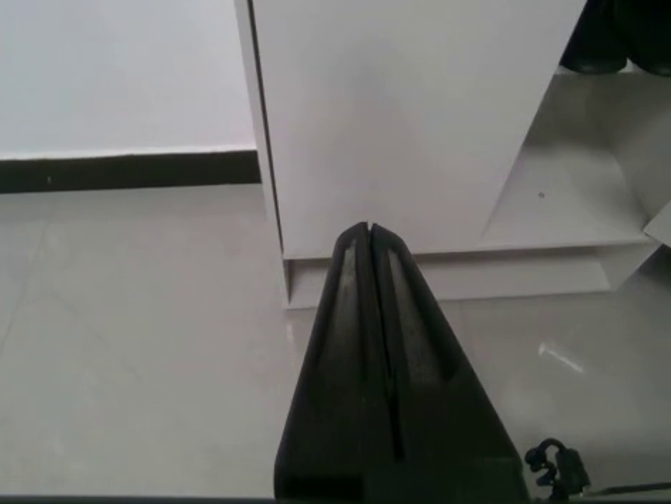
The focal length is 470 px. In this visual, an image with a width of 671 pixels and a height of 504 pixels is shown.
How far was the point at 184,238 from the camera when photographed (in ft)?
2.124

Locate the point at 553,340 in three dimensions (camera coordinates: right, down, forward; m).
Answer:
(0.274, 0.112, 0.585)

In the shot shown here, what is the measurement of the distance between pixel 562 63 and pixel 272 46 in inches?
10.07

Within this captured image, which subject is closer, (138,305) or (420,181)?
(420,181)

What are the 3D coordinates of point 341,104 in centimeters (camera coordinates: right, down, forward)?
(0.4, -11.0, 35.0)

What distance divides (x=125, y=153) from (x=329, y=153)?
395 millimetres

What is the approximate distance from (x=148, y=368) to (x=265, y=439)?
0.540ft

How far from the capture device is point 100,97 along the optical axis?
58.5 cm

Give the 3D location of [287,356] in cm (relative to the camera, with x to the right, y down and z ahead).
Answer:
(-5.9, 12.7, 56.1)

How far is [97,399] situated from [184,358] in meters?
0.104

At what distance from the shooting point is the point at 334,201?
0.433 m

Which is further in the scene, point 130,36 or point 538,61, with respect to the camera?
point 130,36

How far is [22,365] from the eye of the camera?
544 mm

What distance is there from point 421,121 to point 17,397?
0.533 m

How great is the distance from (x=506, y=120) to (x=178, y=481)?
0.471 meters

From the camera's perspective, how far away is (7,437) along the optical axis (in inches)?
19.64

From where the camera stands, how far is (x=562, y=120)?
1.994 ft

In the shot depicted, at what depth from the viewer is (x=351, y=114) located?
357 millimetres

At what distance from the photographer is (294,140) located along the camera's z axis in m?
0.372

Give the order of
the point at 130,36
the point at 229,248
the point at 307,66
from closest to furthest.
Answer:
the point at 307,66 → the point at 130,36 → the point at 229,248

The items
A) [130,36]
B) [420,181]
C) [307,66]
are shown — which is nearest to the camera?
[307,66]

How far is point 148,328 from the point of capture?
1.884 feet

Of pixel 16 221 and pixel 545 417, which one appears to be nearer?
pixel 545 417
